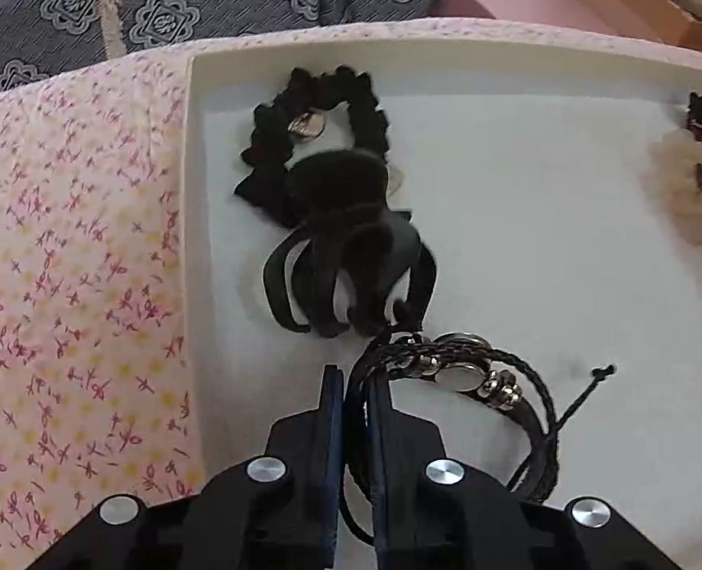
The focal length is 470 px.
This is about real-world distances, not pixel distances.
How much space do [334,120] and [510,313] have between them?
0.336 feet

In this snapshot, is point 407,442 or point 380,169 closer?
point 407,442

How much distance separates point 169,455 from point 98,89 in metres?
0.180

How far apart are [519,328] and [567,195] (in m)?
0.071

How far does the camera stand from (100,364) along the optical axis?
141mm

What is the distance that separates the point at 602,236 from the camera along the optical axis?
0.590 ft

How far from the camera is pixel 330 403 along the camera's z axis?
10.1cm

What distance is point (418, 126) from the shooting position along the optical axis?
0.643 ft

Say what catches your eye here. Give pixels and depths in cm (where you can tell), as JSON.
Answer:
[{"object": "black scrunchie", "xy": [316, 137], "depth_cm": 17.8}, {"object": "tray", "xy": [194, 205]}, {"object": "black braided bracelet", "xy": [469, 381]}]

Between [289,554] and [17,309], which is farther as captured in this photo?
[17,309]

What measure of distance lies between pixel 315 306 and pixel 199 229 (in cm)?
4.8

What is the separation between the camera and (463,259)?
168 millimetres

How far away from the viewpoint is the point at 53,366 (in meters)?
0.138

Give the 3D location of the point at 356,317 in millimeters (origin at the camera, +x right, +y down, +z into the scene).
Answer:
(2, 10, 145)

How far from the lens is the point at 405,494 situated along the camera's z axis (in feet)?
0.253

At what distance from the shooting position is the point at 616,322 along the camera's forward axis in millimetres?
162

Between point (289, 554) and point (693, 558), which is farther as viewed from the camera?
point (693, 558)

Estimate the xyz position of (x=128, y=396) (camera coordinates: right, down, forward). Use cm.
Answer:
(-7.2, 3.7, 13.7)
